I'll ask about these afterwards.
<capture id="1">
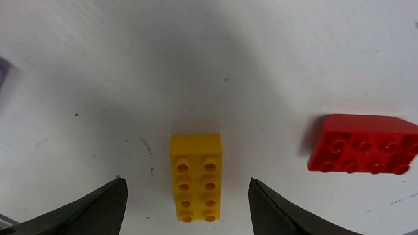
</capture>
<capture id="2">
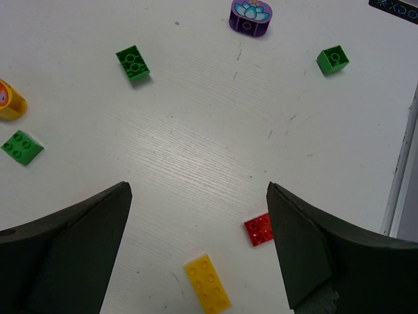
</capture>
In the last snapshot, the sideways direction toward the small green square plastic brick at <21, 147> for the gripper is left.
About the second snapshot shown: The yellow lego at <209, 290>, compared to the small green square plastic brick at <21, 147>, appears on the right side in the image.
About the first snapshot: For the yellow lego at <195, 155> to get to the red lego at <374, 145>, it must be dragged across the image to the right.
